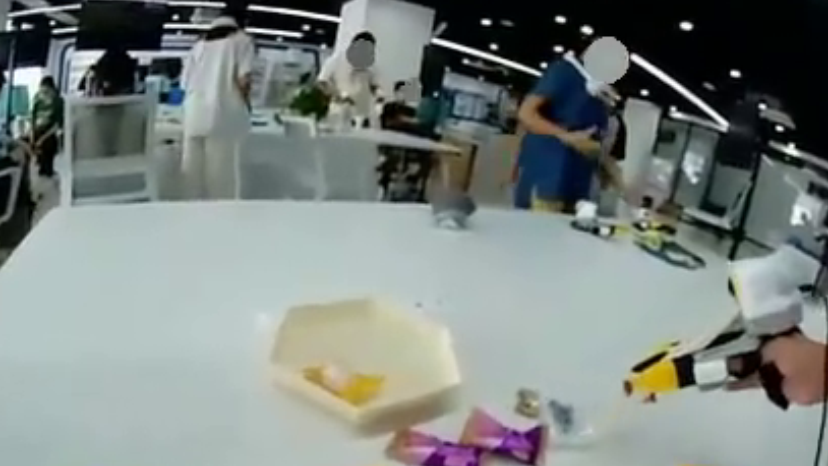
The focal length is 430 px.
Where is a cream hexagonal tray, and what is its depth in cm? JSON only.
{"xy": [367, 336], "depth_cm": 52.4}
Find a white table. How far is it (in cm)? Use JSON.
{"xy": [121, 367], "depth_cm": 37.6}
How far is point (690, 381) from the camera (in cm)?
32.7
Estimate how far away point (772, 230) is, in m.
4.544
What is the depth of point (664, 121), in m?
5.298
